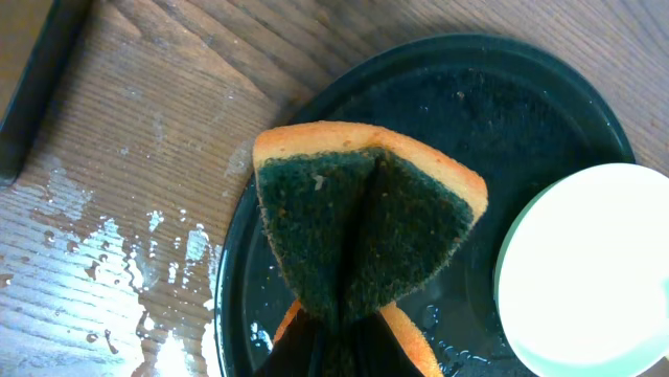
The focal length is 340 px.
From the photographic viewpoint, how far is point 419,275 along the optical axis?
71 millimetres

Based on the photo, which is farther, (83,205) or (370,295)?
(83,205)

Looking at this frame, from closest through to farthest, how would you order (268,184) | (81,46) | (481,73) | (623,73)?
(268,184) < (81,46) < (481,73) < (623,73)

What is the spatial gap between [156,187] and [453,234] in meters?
0.184

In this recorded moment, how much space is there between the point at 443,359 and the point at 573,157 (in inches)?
7.90

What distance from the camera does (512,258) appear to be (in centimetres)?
28.0

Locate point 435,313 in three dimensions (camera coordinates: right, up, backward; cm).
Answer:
(7.7, -9.7, -26.5)

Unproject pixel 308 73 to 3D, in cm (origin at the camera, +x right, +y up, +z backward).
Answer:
(-1.8, 7.3, -21.7)

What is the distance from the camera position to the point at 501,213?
0.893ft

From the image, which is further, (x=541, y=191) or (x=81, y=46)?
(x=541, y=191)

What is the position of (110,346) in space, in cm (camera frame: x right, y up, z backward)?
(-13.5, -9.3, -20.0)

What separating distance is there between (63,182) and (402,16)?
0.760 ft

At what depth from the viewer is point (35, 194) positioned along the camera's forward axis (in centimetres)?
18.0

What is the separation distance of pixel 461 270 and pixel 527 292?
0.073 meters

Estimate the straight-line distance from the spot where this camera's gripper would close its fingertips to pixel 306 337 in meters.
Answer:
0.029

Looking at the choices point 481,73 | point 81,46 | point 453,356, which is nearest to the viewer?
point 81,46

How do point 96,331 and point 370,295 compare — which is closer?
point 370,295

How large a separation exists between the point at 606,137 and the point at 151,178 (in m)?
0.355

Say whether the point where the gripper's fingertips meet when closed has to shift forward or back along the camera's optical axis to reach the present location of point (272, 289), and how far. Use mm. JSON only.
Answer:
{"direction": "forward", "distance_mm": 128}

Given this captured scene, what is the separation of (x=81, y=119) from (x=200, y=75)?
6.8 cm

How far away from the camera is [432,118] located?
0.795ft

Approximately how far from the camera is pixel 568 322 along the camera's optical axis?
30.9 cm

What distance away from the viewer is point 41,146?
0.587 ft

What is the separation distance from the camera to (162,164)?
0.198 metres

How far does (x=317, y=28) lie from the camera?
216mm

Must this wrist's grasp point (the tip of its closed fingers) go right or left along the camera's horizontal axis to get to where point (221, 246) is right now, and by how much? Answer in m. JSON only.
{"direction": "left", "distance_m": 0.072}

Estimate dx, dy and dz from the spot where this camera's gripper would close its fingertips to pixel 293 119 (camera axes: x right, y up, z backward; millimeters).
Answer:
(-26, 76, -116)
